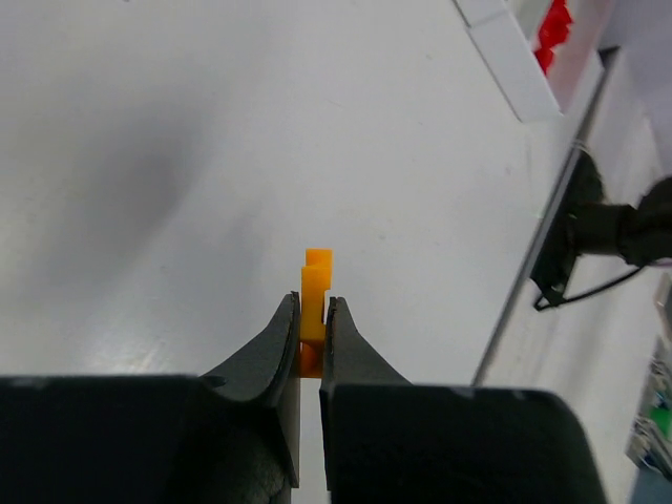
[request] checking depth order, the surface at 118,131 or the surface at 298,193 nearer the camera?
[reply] The surface at 118,131.
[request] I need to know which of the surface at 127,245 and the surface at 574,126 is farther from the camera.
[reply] The surface at 574,126.
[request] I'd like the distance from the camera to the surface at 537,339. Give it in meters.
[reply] 0.491 metres.
